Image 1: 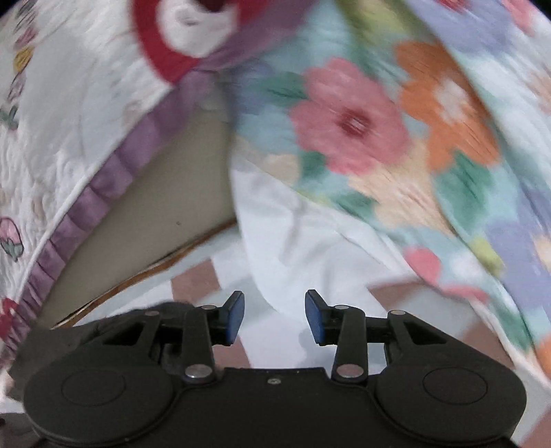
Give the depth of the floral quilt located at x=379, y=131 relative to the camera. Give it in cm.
28.5 centimetres.

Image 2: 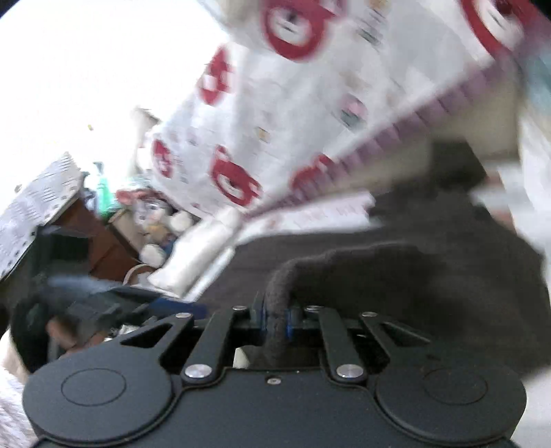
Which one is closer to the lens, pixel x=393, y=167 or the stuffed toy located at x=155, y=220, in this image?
Pixel x=393, y=167.

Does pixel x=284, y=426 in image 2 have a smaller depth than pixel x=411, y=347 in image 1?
Yes.

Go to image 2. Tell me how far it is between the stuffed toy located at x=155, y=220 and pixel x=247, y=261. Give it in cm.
67.1 centimetres.

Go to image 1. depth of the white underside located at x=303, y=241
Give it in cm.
29.9 centimetres.

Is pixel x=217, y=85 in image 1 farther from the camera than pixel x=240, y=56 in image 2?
No.

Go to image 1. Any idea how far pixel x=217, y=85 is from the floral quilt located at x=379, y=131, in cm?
20.0 centimetres.

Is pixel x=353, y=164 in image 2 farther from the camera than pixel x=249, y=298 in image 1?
Yes.

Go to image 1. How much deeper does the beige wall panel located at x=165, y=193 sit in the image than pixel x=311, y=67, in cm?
7.8 centimetres.

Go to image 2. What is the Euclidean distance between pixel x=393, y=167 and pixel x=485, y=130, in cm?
24.4 centimetres.

